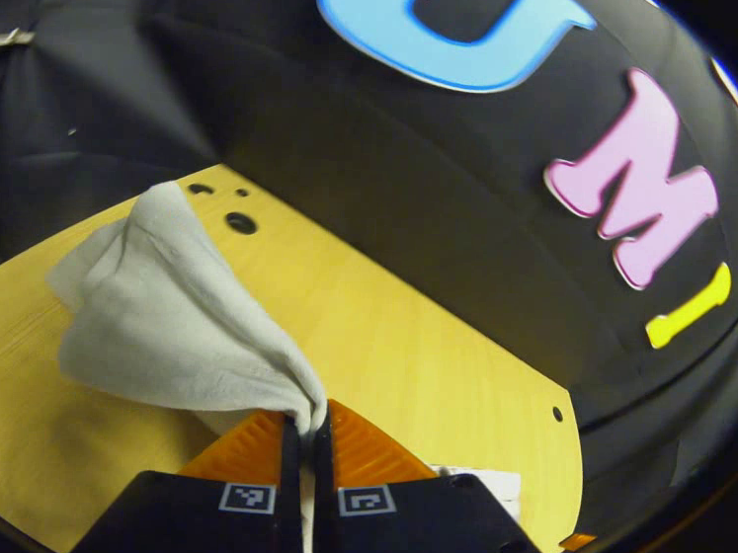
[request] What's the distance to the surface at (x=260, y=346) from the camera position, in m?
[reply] 0.134 m from the camera.
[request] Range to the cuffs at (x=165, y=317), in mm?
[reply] It's 123 mm away.
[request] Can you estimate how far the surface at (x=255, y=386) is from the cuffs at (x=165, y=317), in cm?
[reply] It's about 5.6 cm.
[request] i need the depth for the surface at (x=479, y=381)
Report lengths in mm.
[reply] Estimated at 495 mm.
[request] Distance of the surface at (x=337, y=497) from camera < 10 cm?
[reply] yes
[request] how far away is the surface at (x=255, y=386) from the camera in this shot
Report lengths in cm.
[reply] That's 12.5 cm.
